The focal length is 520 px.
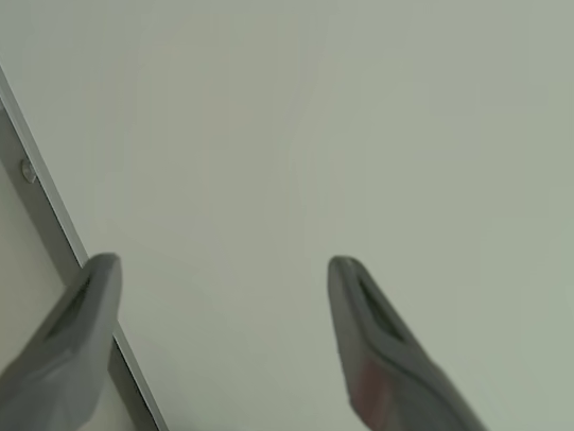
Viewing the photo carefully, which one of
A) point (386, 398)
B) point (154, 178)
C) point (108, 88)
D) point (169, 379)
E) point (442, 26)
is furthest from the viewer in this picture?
point (169, 379)

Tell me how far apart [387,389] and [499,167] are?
581 millimetres

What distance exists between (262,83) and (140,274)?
33.6 centimetres

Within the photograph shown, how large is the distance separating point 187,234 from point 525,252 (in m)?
0.42

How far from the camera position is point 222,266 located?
72.1 cm

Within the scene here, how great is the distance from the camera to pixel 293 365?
0.81 m

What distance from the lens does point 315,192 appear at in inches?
25.59

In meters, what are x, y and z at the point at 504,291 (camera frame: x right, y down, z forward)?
(0.277, 0.098, 0.700)

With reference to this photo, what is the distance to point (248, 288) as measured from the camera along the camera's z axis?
2.411 ft

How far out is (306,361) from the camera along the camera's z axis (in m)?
0.80

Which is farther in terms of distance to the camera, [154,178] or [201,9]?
[154,178]

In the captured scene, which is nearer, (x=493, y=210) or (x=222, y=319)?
(x=493, y=210)

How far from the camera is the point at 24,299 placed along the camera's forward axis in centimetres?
69.2

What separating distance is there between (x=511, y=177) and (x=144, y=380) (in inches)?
25.21

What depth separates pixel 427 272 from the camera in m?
0.70

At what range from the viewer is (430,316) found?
2.415ft

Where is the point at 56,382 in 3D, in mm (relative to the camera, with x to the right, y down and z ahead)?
(-35, 26, 74)

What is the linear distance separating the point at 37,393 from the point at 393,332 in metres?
0.06

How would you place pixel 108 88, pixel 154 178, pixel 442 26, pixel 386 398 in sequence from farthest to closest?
pixel 154 178
pixel 108 88
pixel 442 26
pixel 386 398

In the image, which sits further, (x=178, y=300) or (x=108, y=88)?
(x=178, y=300)

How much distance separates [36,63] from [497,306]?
65.8 centimetres

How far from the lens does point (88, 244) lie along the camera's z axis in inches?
28.24

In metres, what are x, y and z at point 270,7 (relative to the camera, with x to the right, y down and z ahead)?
(-0.017, -0.214, 0.544)
